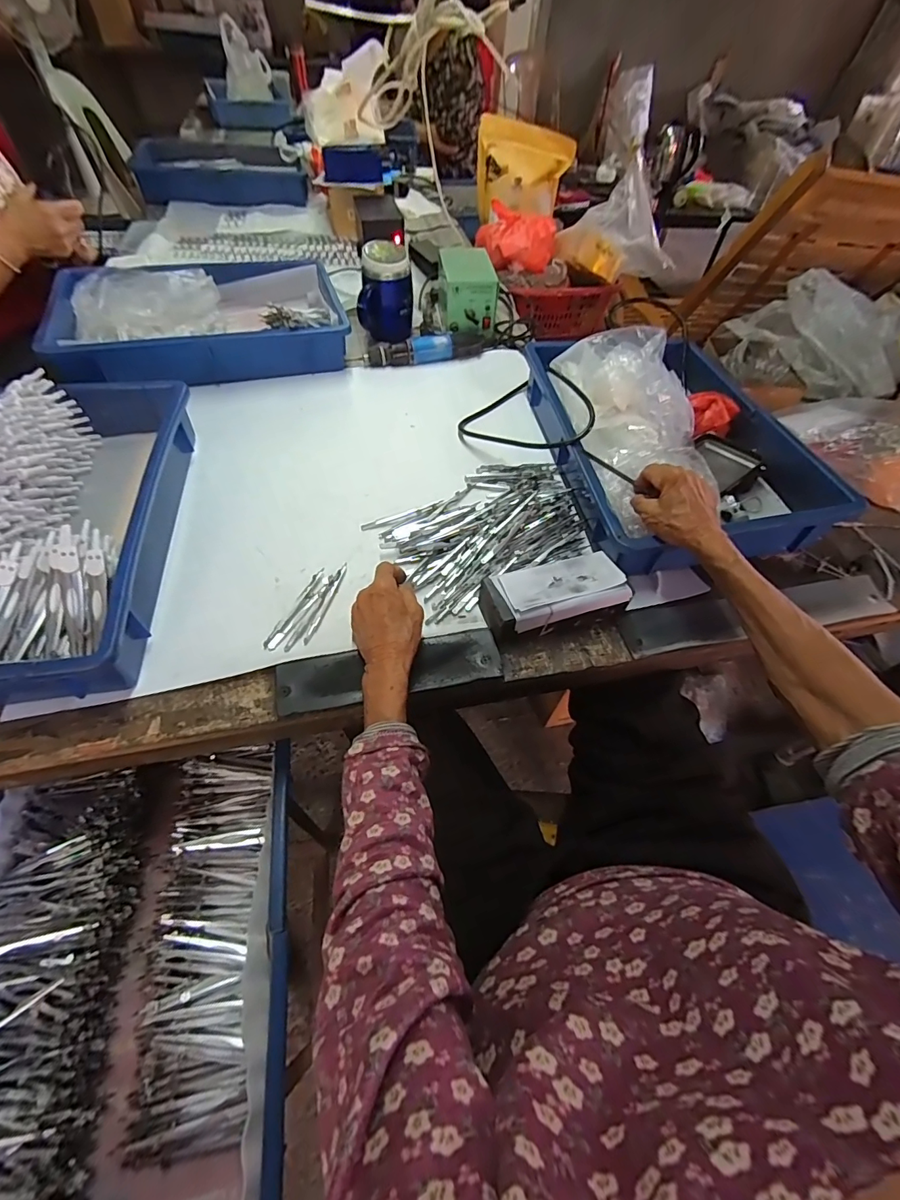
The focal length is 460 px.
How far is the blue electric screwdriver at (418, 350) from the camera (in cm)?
79.9
